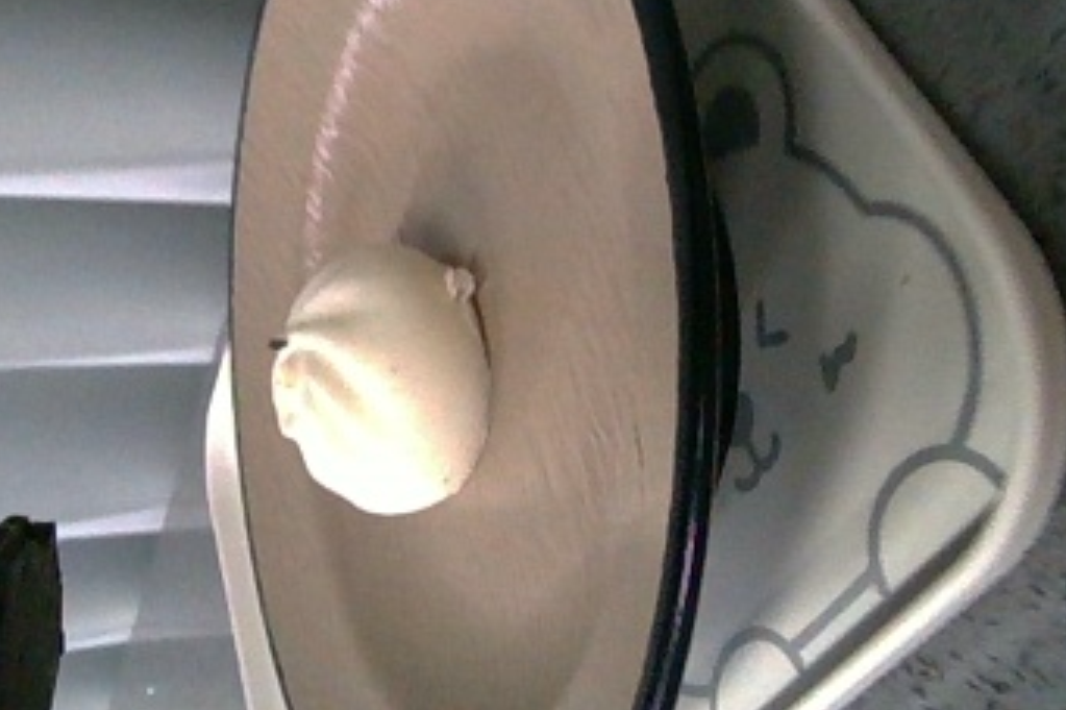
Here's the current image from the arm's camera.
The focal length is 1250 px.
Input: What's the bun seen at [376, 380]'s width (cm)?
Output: Around 4.4 centimeters
